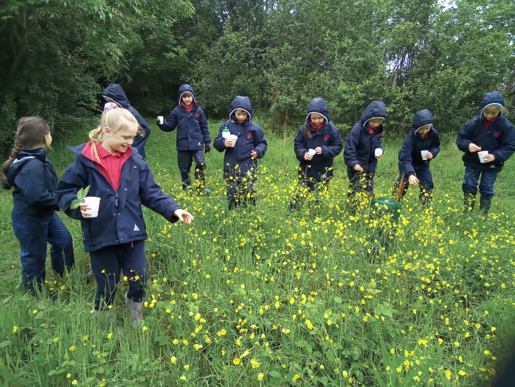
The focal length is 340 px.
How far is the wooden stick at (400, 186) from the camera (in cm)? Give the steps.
Edges: (403, 173), (397, 202)
Real span ≈ 35.1 cm
Apparent span = √((403 − 397)² + (202 − 173)²) = 30 px
Depth = focal length × real span / apparent span = 340 × 35.1 / 30 = 397.8 cm
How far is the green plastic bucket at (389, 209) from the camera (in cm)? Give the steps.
Edges: (372, 199), (399, 217)
Real span ≈ 35.7 cm
Apparent span = √((399 − 372)² + (217 − 199)²) = 32 px
Depth = focal length × real span / apparent span = 340 × 35.7 / 32 = 379.3 cm
